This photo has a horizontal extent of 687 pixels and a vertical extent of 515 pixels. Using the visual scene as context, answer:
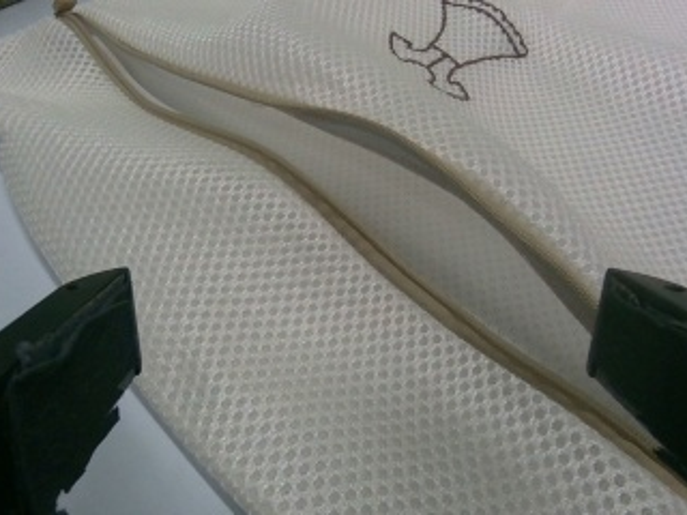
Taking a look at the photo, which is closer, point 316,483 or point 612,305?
point 612,305

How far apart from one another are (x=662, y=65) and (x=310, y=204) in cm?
18.5

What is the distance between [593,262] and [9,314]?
18.8 centimetres

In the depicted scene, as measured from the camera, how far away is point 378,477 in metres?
0.123

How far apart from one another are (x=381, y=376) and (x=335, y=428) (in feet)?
0.066

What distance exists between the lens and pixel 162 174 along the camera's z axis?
0.177 m

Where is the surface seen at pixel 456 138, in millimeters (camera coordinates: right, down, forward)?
(37, -39, 155)

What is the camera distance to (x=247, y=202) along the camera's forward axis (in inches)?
6.65

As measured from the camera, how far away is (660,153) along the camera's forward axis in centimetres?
20.4

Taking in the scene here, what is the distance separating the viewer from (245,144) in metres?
0.180

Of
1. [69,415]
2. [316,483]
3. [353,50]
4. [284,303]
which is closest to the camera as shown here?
[69,415]

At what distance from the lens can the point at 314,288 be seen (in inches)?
5.99

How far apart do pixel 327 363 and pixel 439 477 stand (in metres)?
0.043

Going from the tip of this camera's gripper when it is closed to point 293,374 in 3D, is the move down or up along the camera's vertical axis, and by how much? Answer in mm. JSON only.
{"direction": "down", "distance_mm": 26}

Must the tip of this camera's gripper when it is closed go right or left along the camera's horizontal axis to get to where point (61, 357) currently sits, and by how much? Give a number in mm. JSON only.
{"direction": "left", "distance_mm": 44}

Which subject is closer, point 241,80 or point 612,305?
point 612,305

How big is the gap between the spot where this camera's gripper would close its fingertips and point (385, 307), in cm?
3.9

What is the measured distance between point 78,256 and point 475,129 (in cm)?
14.4

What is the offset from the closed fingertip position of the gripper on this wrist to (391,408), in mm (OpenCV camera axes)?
(10, 35, 21)

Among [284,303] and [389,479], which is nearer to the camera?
[389,479]

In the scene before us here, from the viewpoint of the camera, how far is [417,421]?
0.132 meters

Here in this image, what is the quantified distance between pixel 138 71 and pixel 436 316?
17.6 cm

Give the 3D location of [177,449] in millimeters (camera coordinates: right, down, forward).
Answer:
(-48, 56, 132)

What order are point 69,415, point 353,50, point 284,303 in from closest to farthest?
point 69,415, point 284,303, point 353,50

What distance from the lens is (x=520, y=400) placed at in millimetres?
133

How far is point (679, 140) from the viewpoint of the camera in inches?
8.11

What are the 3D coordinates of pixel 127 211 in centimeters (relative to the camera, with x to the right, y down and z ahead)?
(-8.0, -1.7, 16.9)
